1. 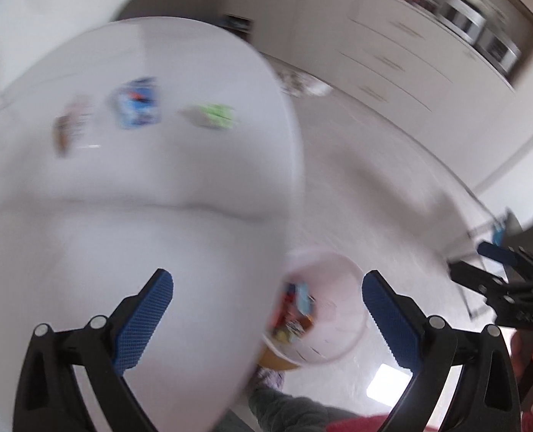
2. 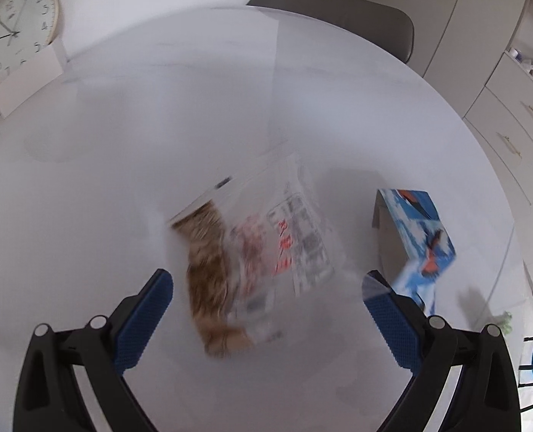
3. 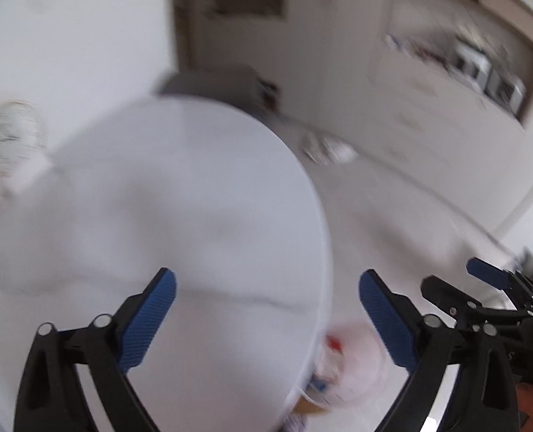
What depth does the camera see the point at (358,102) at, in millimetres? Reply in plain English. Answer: Measured from the camera, the point at (358,102) is 1555mm away.
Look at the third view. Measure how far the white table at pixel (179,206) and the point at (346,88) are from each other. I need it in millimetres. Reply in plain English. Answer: Taking depth into account, the white table at pixel (179,206) and the point at (346,88) are 1650mm apart.
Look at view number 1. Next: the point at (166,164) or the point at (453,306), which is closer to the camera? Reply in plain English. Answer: Of the two, the point at (166,164) and the point at (453,306), the one nearest the camera is the point at (166,164).
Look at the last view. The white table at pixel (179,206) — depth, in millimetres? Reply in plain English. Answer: In camera coordinates, the white table at pixel (179,206) has a depth of 456mm.
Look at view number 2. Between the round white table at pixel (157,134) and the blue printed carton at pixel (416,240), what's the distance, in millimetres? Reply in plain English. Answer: The round white table at pixel (157,134) and the blue printed carton at pixel (416,240) are 242mm apart.
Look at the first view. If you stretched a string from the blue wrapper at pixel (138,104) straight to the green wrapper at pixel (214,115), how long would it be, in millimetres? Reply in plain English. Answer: Going straight from the blue wrapper at pixel (138,104) to the green wrapper at pixel (214,115) covers 128mm.
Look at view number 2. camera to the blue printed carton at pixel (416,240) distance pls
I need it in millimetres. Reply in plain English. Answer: Seen from the camera, the blue printed carton at pixel (416,240) lies at a depth of 130mm.
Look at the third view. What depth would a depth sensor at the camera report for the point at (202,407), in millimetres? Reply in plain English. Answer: From the look of it, the point at (202,407) is 236mm from the camera.
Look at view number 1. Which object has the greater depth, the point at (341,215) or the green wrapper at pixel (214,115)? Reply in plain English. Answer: Ranking the point at (341,215) and the green wrapper at pixel (214,115) by depth, the farther comes out as the point at (341,215).
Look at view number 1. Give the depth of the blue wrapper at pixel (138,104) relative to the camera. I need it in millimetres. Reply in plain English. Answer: Seen from the camera, the blue wrapper at pixel (138,104) lies at a depth of 284mm.
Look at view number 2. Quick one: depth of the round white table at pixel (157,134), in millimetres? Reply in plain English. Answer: The estimated depth of the round white table at pixel (157,134) from the camera is 208mm.
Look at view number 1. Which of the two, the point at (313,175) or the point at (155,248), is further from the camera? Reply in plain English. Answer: Of the point at (313,175) and the point at (155,248), the one with the larger depth is the point at (313,175).
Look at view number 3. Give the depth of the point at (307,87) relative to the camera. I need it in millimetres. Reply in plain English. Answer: The distance from the camera to the point at (307,87) is 1755mm.
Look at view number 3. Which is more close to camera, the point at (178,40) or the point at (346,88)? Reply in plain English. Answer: Looking at the point at (178,40) and the point at (346,88), what sits nearer the lens is the point at (346,88).
